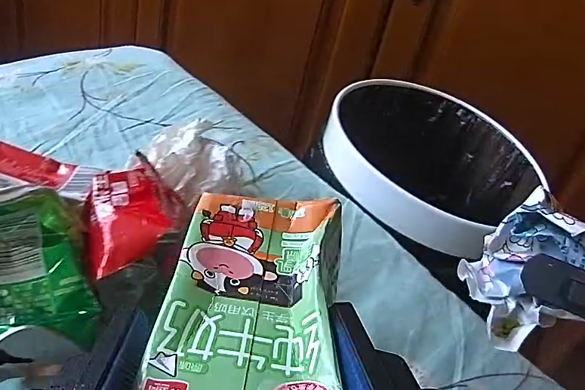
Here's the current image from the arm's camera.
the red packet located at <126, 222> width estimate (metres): 0.045
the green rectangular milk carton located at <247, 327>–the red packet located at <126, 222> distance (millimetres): 105
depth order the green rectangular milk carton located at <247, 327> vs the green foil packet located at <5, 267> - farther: green foil packet
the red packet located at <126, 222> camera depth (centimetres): 19.7
